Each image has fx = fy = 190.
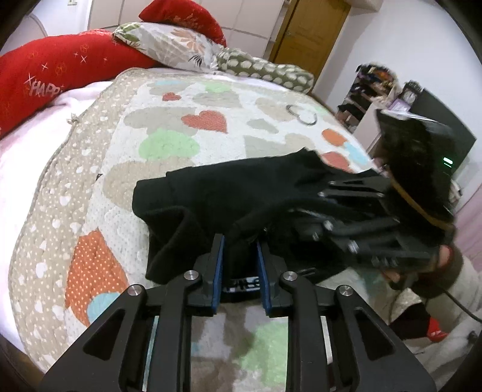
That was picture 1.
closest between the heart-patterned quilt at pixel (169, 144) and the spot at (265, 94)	The heart-patterned quilt at pixel (169, 144).
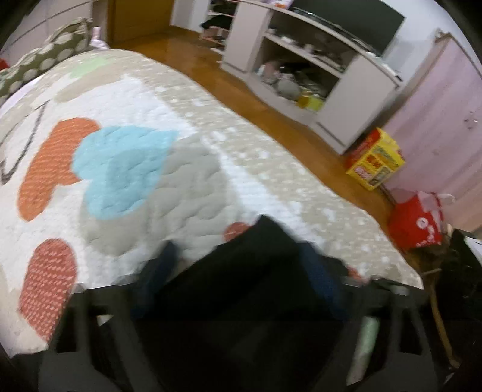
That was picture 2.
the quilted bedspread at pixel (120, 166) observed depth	123 millimeters.
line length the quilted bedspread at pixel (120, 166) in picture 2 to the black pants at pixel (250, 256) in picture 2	117 millimeters.
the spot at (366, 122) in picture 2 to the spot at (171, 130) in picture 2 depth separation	688 millimeters.
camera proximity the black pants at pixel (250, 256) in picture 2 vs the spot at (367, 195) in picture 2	The black pants at pixel (250, 256) in picture 2.
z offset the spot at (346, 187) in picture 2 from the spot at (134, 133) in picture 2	817 millimeters.
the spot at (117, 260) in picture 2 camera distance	95 millimeters.
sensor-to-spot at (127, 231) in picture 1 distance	164 millimeters.
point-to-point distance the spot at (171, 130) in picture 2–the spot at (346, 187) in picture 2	1057 millimeters.
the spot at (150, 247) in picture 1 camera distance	160 millimeters.
